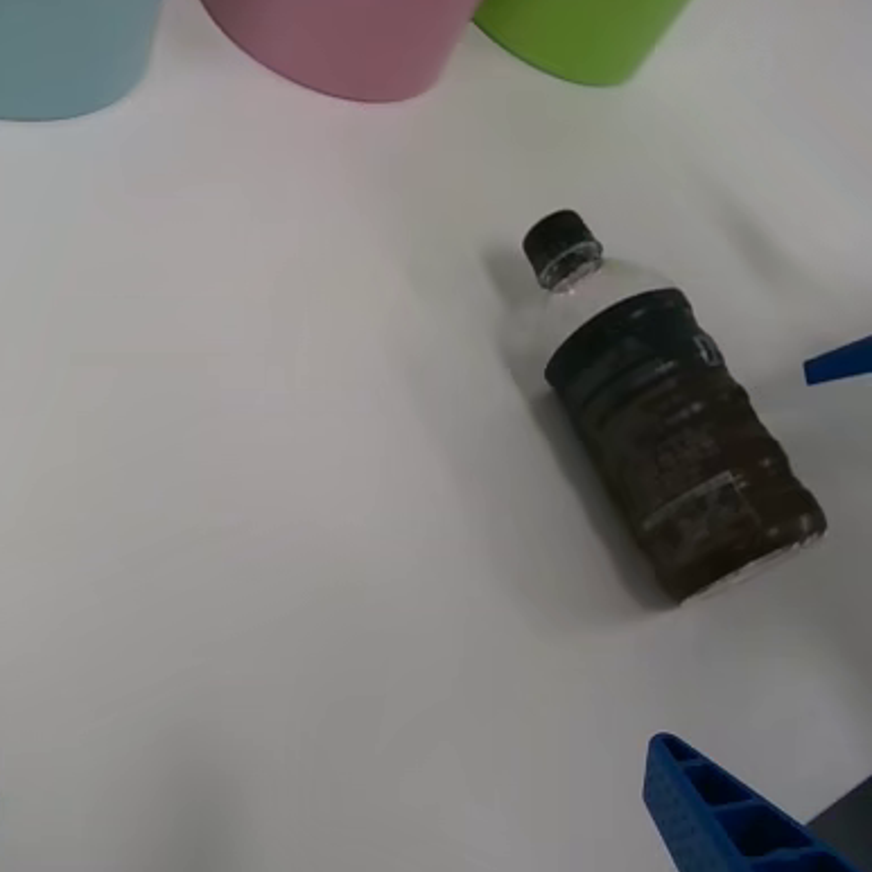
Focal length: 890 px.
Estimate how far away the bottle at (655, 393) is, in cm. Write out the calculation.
Physical size ≈ 6.6 cm
Edge pixels: (579, 436), (721, 357)
Size in the image = √((721 - 579)² + (436 - 357)²) = 162 px
Depth = focal length · physical size / size in the image = 890 · 6.6 / 162 = 36.3 cm
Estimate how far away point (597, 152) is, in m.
0.527
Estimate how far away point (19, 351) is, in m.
0.334
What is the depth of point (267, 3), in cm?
43.0
